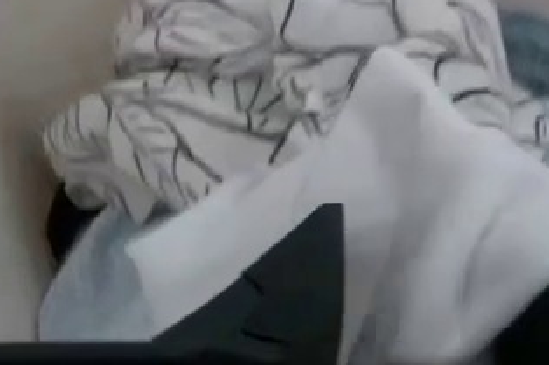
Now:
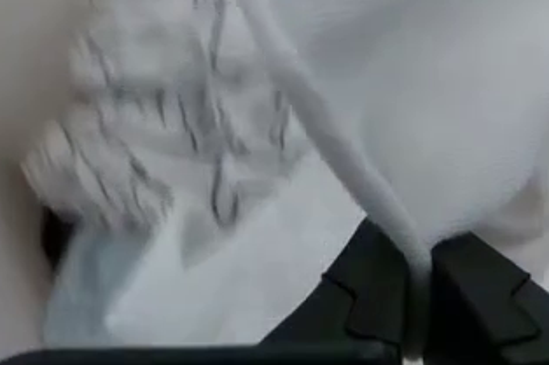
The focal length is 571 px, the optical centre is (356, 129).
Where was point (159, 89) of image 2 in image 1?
[214, 71]
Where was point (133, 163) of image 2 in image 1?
[177, 139]
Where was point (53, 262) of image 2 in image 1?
[58, 255]
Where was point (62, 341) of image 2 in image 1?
[58, 337]
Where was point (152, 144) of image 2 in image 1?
[201, 120]
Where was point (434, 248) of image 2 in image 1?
on the gripper
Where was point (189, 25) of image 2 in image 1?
out of view
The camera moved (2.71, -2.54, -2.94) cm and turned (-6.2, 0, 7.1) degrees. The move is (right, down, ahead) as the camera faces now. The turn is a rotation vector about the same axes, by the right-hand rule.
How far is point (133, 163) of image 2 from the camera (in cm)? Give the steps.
Same point in image 1: (177, 139)
Lens distortion: small
With the camera's turn undone = (177, 139) rotated by (6.2, 0, -7.1) degrees = (175, 99)
Shift in y = 99 - 163 = -64 px
Pixels from centre = 99 - 129 = -30 px
Depth = (focal length × move down - pixels from centre × move ahead) / shift = (571 × (-2.54) - (-30) × (-2.94)) / (-64) = (-1450.34 - 88.2) / (-64) = -1538.54 / (-64) = 24.0 cm
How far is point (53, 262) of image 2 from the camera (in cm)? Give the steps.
Same point in image 1: (58, 255)
Lens distortion: small
With the camera's turn undone = (58, 255) rotated by (6.2, 0, -7.1) degrees = (78, 226)
Shift in y = 226 - 262 = -36 px
Pixels from centre = 226 - 129 = 97 px
Depth = (focal length × move down - pixels from centre × move ahead) / shift = (571 × (-2.54) - 97 × (-2.94)) / (-36) = (-1450.34 - (-285.18)) / (-36) = -1165.16 / (-36) = 32.4 cm
